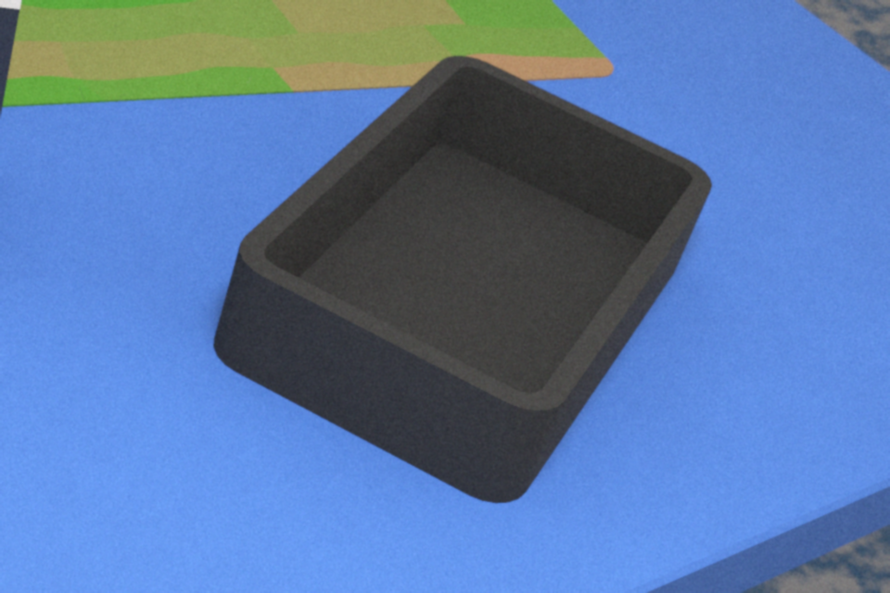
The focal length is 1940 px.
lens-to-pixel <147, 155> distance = 691 millimetres.
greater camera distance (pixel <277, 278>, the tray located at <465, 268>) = The tray located at <465, 268>.
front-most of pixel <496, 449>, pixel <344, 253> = Pixel <496, 449>.
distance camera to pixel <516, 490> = 596 millimetres.
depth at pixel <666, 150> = 719 millimetres.
